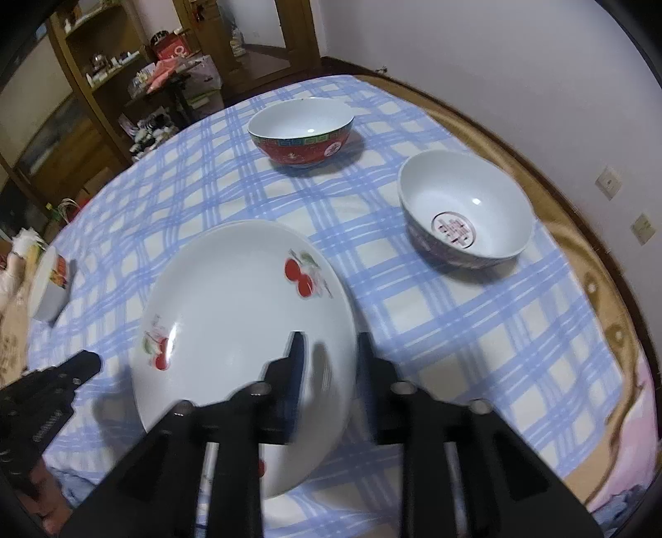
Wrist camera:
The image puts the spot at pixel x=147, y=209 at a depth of 29 centimetres.
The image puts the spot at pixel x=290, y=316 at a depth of 17 centimetres.
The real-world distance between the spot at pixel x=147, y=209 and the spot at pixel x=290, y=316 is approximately 29 centimetres.
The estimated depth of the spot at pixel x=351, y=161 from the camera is 26 centimetres.
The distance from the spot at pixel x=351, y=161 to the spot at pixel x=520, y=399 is 27 centimetres.
